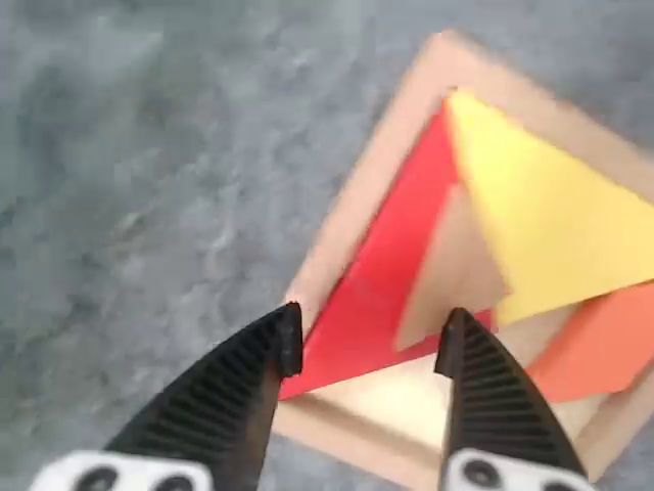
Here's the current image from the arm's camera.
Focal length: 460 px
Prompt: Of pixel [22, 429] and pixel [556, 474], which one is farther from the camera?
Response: pixel [22, 429]

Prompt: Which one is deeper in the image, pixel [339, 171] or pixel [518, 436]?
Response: pixel [339, 171]

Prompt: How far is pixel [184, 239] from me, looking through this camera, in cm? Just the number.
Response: 13.5

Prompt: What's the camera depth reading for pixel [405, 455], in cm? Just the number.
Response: 15.0

